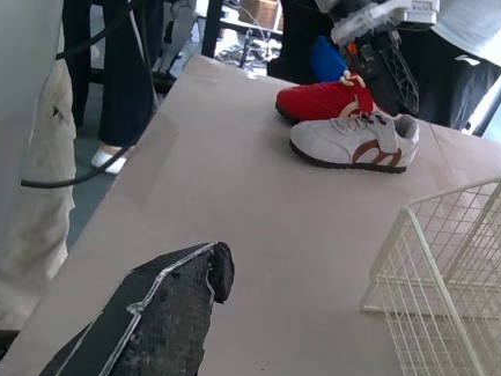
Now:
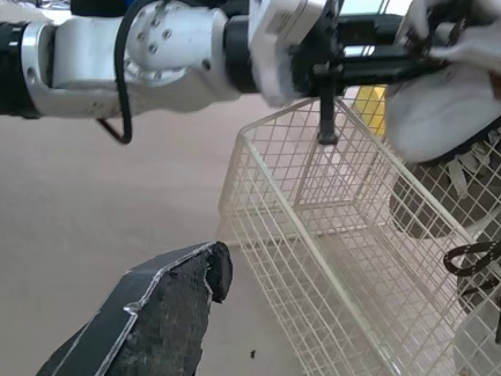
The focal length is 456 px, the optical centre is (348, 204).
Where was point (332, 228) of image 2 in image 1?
[480, 313]
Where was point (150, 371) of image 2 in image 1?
on the gripper
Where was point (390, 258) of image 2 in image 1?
out of view
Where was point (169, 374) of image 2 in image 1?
on the gripper
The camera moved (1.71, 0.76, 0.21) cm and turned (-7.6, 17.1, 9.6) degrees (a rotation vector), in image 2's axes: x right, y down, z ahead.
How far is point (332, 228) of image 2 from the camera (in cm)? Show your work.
Same point in image 1: (480, 313)
Lens distortion: small
Without the rotation = (480, 313) rotated by (7.6, -17.1, -9.6) degrees = (350, 236)
Parallax in x = 350 - 332 = 18 px
Pixels from centre = 350 - 348 = 2 px
Depth = (focal length * move right - pixels from centre * move ahead) / parallax = (456 * 1.71 - 2 * 0.21) / 18 = (779.76 - 0.42) / 18 = 779.34 / 18 = 43.3 cm
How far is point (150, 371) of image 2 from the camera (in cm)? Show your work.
Same point in image 1: it moves with the camera, so can't triangulate
Estimated depth: about 6.9 cm
